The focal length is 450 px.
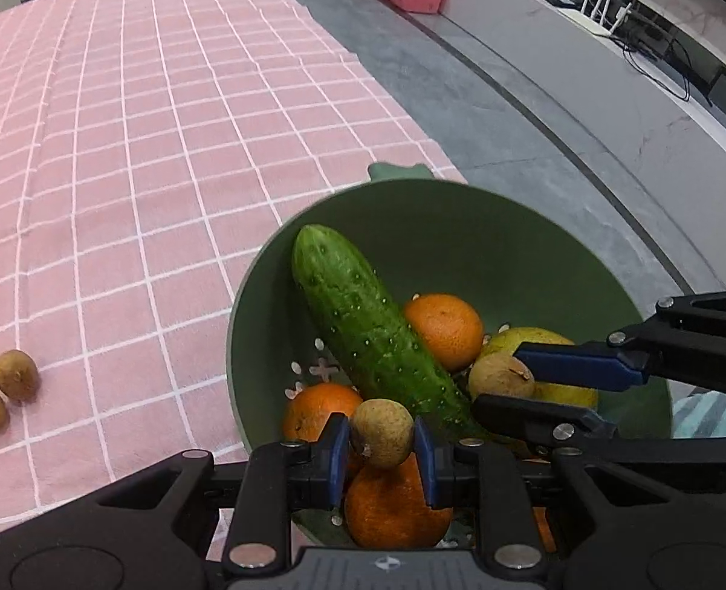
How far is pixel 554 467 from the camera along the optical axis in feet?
0.29

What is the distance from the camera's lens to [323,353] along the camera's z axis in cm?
22.4

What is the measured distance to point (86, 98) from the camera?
0.36 meters

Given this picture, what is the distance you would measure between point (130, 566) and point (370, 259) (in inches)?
7.78

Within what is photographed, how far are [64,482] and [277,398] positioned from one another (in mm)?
126

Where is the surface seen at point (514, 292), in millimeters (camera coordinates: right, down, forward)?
(87, -2, 249)

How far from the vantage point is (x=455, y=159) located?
1.08 m

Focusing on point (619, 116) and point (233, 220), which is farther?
point (619, 116)

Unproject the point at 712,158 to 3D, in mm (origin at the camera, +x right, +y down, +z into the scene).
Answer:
(990, -412, 962)

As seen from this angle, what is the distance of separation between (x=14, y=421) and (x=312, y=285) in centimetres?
18.7

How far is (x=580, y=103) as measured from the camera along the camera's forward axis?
133.9cm

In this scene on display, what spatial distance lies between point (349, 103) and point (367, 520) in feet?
1.19

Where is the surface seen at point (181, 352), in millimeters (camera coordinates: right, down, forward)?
(-100, 31, 232)

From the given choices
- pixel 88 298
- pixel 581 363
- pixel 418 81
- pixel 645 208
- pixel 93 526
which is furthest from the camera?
pixel 418 81

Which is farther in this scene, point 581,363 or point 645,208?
point 645,208

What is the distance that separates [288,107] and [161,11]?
0.34m

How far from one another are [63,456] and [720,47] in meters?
1.78

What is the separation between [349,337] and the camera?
0.18m

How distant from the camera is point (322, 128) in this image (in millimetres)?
369

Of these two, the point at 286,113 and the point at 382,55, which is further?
the point at 382,55

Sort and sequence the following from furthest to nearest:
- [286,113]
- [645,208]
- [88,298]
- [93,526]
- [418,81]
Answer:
[418,81]
[645,208]
[286,113]
[88,298]
[93,526]

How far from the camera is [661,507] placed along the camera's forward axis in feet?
0.19

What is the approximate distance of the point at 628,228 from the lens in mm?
1065
